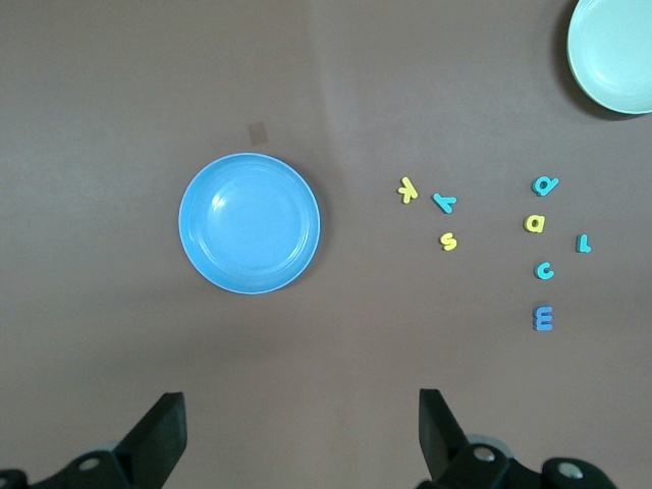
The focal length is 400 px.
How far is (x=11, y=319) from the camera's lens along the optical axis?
1.958 feet

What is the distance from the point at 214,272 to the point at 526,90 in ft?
1.679

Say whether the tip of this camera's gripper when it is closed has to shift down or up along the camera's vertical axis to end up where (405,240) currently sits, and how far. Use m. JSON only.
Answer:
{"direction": "up", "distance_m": 0.074}

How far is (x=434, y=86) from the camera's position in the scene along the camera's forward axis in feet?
1.800

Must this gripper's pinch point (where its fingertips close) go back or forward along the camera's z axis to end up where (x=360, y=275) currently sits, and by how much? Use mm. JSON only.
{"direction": "forward", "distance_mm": 421}

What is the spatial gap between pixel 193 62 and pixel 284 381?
1.586 feet

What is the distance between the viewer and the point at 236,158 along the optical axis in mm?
545

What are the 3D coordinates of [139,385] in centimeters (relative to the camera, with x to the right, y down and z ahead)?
(-29.6, 21.3, 61.0)

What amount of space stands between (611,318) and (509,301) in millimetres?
159

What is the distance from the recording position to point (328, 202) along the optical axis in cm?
57.1

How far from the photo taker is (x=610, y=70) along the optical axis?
1.769 ft

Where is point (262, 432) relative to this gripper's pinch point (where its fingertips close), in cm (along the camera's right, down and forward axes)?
(-9.5, 22.8, 45.6)

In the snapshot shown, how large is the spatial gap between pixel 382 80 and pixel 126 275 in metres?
0.467

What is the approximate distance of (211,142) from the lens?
0.560m

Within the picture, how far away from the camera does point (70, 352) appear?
0.604 meters

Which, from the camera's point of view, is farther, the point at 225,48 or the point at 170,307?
the point at 170,307

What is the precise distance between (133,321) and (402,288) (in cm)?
40.9

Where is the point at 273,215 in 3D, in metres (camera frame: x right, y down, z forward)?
(-0.080, -0.048, 0.568)

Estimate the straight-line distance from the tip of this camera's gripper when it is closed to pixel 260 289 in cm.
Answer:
41.3

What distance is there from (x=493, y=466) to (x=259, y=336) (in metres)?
0.527

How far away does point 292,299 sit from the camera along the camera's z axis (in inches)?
23.26

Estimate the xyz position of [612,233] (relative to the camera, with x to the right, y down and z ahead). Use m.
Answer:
(0.417, -0.022, 0.575)

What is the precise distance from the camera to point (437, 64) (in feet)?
1.787

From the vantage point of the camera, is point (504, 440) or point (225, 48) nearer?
point (225, 48)
